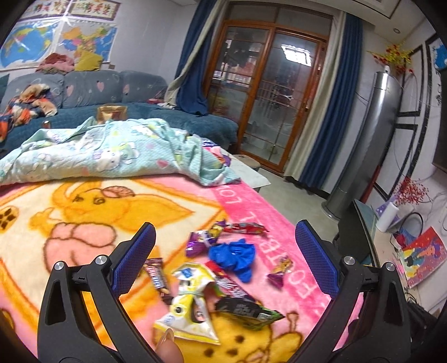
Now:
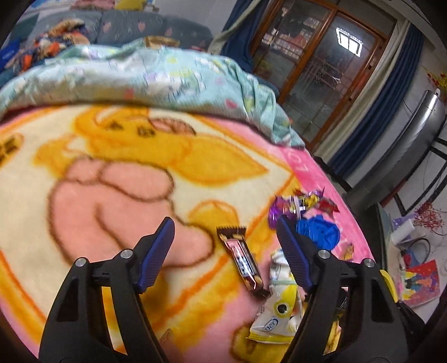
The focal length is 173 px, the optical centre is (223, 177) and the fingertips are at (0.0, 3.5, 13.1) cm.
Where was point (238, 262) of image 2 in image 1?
[152, 280]
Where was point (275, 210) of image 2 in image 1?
[193, 243]
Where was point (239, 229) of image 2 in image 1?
[157, 259]
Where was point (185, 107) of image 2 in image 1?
[126, 174]
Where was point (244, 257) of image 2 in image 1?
[156, 276]
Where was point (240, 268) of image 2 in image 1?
[153, 284]
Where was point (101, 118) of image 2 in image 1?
[69, 193]
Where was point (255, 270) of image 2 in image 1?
[163, 284]
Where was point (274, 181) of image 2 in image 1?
[197, 220]
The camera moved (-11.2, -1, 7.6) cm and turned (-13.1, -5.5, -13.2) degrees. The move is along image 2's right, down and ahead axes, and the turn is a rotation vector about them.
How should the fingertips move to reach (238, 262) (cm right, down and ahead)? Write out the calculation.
Match in image 1: (152, 280)
Lens distortion: too large to triangulate
Depth ≈ 14.4 cm
Right of the camera ≈ 1.4 cm
Down from the camera ≈ 7.7 cm
From the fingertips = (right, down, depth) − fingertips = (1.4, 7.7, 14.4) − (0.0, 3.5, 13.1) = (1.4, 4.2, 1.3) cm
Is that point where the fingertips would close? no
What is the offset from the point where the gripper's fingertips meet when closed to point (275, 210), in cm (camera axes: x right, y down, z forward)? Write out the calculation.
Match in image 1: (193, 243)
Lens distortion: too large to triangulate
Depth ≈ 21.6 cm
Right of the camera ≈ 6.9 cm
Down from the camera ≈ 4.3 cm
From the fingertips = (right, down, depth) − fingertips = (6.9, 4.3, 21.6) − (0.0, 3.5, 13.1) = (6.9, 0.8, 8.5) cm
Is that point where the fingertips would close? no
